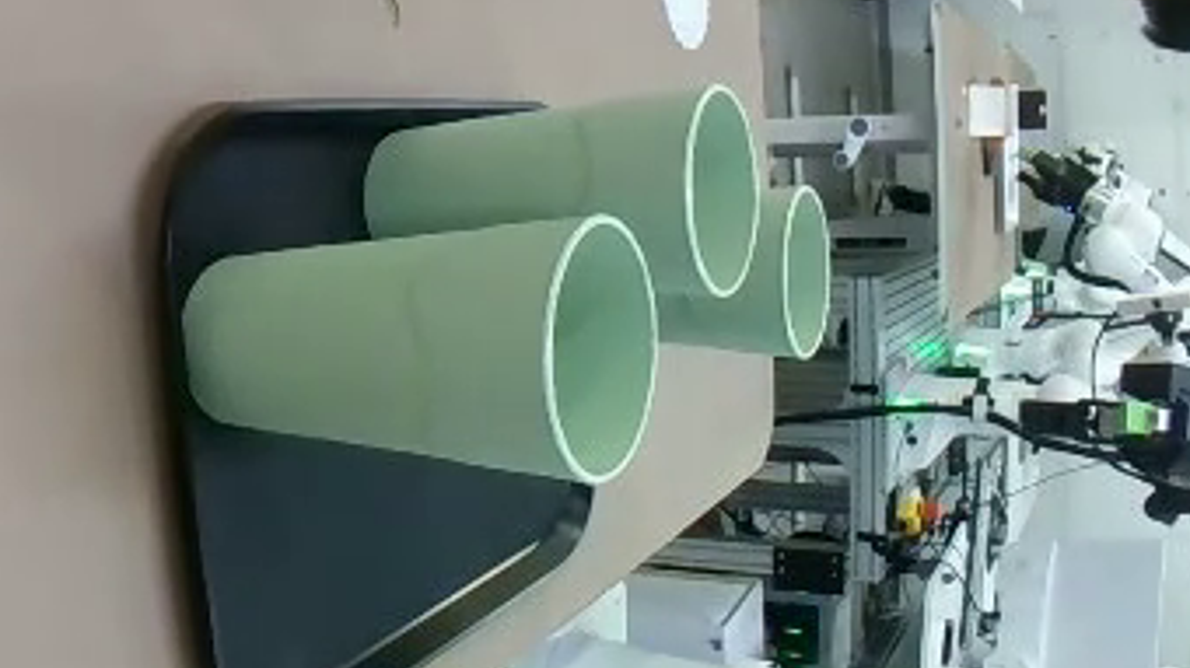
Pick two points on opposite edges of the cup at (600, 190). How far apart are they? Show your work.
Actual size ≈ 17.1 cm
Edges: (365, 190), (757, 190)
Apparent size = 757 − 365 = 392 px
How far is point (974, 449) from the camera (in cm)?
284.8
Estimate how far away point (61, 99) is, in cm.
40.1
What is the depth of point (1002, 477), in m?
3.111
